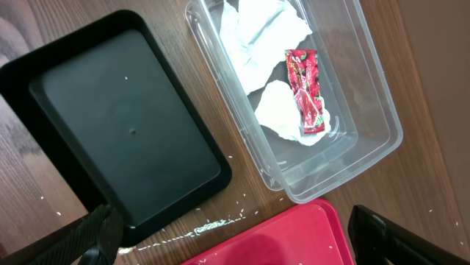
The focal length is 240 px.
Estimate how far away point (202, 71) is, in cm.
36.1
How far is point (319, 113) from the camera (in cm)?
37.2
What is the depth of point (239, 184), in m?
0.386
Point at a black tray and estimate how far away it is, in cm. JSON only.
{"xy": [92, 90], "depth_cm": 32.8}
